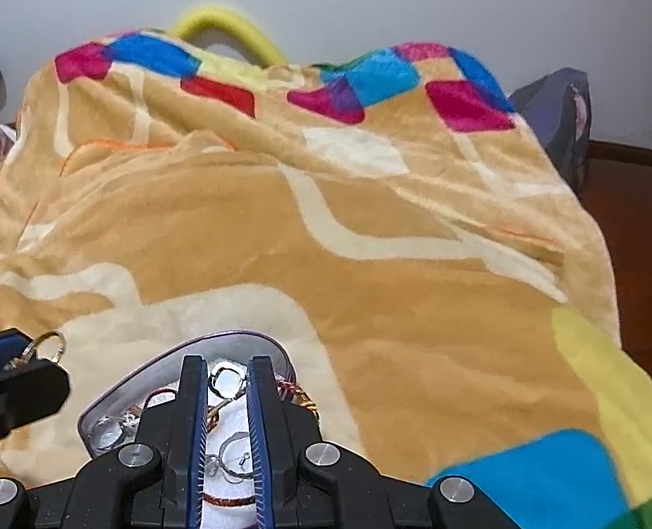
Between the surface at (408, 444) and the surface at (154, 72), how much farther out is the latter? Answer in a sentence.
The front-to-back separation from the surface at (408, 444) back to the surface at (154, 72) is 0.333m.
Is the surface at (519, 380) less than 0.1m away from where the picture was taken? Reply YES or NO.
NO
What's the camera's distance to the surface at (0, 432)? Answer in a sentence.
The z-distance from the camera to the surface at (0, 432) is 0.083m.
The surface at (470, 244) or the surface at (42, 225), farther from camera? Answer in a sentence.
Measured from the camera, the farther of the surface at (470, 244) and the surface at (42, 225) is the surface at (42, 225).
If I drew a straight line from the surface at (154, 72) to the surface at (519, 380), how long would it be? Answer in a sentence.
A string stretched from the surface at (154, 72) to the surface at (519, 380) would measure 0.553m.
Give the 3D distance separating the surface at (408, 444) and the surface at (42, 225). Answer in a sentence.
The real-world distance between the surface at (408, 444) and the surface at (42, 225) is approximately 0.408m.
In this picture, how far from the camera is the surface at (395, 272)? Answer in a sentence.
The distance between the lens and the surface at (395, 272) is 0.257m.
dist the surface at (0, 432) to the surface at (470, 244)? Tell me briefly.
Straight-line distance, the surface at (0, 432) to the surface at (470, 244): 0.286m.
